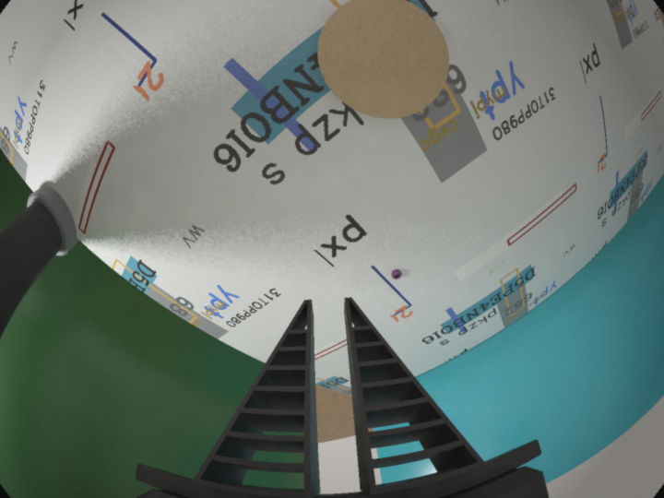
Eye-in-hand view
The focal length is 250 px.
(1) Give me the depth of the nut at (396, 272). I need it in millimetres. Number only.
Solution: 250
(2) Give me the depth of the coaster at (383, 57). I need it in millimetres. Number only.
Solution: 135
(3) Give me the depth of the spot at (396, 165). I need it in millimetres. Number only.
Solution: 188
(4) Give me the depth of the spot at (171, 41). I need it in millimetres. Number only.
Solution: 111
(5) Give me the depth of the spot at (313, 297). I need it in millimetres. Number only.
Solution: 269
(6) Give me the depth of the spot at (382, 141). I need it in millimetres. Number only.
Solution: 176
